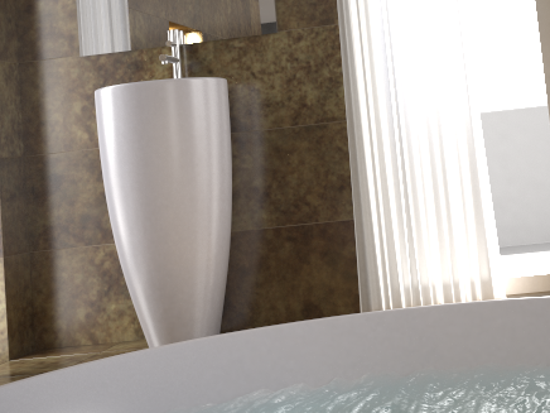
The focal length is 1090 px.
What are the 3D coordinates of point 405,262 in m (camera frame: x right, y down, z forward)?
(0.46, 0.20, 3.94)

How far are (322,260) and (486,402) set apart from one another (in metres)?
1.94

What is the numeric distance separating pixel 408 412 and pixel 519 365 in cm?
43

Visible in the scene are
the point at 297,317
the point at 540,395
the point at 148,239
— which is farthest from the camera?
the point at 297,317

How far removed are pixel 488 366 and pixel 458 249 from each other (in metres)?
1.48

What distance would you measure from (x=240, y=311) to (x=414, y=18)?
4.06ft

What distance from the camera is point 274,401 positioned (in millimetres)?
2412

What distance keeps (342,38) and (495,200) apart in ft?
9.04

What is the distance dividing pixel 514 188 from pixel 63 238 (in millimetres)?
3037

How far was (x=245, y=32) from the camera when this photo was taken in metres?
4.08

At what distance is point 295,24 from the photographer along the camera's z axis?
4.04 meters

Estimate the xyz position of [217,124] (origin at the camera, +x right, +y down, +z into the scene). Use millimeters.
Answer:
(-197, -285, 3824)

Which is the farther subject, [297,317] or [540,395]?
[297,317]

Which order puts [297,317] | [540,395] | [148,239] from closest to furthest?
1. [540,395]
2. [148,239]
3. [297,317]

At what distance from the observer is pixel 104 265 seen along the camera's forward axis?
426 centimetres

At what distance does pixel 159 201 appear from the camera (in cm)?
375

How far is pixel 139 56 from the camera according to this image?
13.7ft

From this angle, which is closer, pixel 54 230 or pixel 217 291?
pixel 217 291

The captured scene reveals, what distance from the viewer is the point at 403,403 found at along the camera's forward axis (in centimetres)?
222

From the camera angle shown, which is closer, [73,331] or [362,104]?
[362,104]

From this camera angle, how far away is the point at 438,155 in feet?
12.9

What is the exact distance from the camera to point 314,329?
263cm

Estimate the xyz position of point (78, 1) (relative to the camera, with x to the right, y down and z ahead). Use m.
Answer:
(-0.75, -0.78, 4.23)
